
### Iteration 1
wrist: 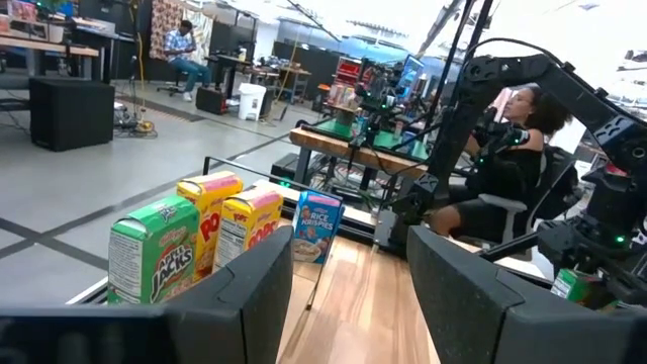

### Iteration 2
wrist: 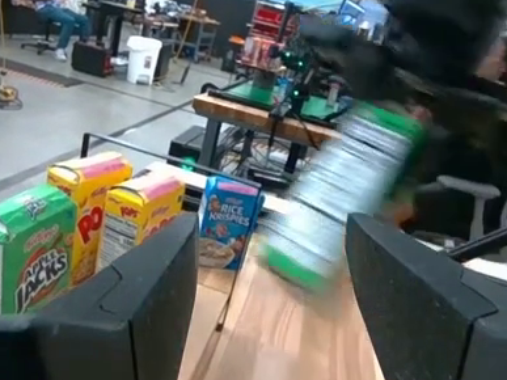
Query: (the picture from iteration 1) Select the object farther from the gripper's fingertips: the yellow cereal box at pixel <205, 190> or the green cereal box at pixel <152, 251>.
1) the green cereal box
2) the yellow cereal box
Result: 2
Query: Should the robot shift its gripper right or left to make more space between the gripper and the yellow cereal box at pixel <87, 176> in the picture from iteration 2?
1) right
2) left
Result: 1
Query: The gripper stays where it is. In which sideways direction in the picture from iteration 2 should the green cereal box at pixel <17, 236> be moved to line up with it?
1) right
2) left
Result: 1
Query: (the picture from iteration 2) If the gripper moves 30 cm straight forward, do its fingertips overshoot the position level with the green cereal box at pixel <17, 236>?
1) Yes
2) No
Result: 1
